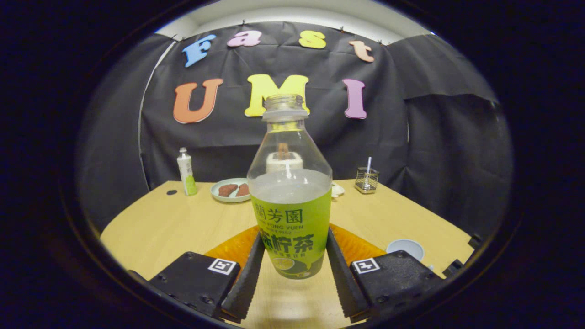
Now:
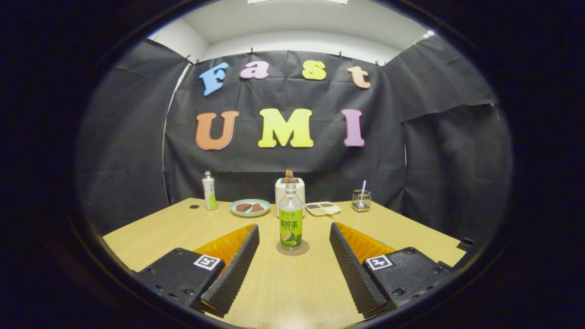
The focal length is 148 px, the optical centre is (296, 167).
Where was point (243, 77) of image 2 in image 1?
[231, 46]
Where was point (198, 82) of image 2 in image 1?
[180, 56]
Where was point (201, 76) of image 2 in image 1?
[184, 49]
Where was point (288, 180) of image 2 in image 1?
[282, 155]
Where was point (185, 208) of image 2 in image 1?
[162, 194]
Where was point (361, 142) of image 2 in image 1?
[363, 115]
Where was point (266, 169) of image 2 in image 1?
[254, 141]
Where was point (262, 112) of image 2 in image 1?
[250, 78]
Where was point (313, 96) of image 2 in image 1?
[311, 63]
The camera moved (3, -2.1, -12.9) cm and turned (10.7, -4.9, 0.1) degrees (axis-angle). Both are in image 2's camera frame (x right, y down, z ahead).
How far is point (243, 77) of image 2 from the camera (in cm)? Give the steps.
Same point in image 1: (231, 46)
Lens distortion: too large to triangulate
Depth by eye ~ 83.7 cm
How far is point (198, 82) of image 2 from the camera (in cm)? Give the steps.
Same point in image 1: (180, 56)
Lens distortion: too large to triangulate
Depth by eye ~ 77.0 cm
